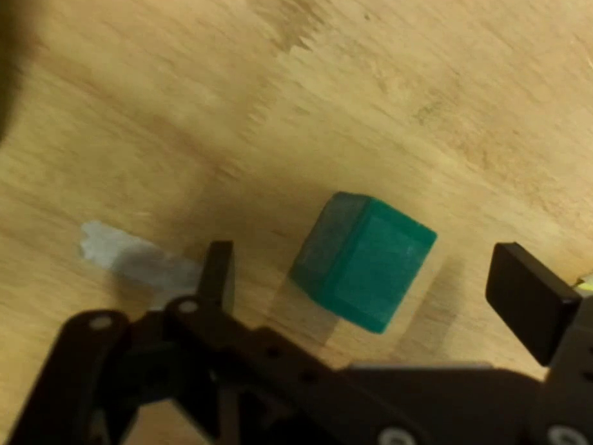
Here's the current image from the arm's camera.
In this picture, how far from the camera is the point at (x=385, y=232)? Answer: It's roughly 13.1 cm from the lens.
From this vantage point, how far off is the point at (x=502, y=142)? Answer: About 17.2 cm.
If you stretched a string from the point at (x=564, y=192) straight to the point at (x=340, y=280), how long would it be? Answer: 10.5 cm or so.
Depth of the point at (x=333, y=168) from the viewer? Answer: It's roughly 15.9 cm from the lens.
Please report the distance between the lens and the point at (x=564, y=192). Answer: Depth: 18.1 cm.
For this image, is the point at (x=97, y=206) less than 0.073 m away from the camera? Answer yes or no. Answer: No.
